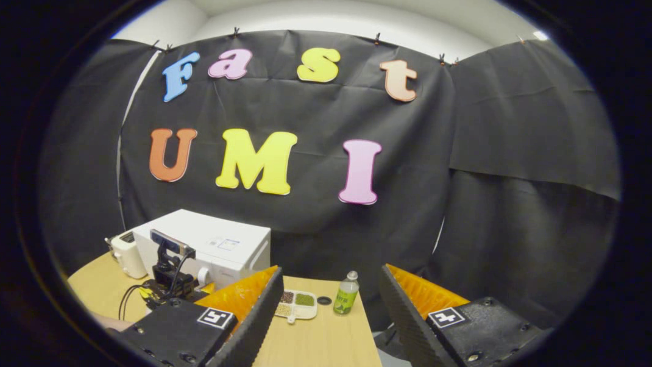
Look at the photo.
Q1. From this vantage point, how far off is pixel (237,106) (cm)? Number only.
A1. 78.0

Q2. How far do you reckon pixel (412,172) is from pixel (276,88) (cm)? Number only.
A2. 75.3

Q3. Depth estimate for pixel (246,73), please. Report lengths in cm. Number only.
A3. 75.7

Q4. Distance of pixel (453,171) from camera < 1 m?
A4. yes

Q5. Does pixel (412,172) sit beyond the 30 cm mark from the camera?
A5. yes

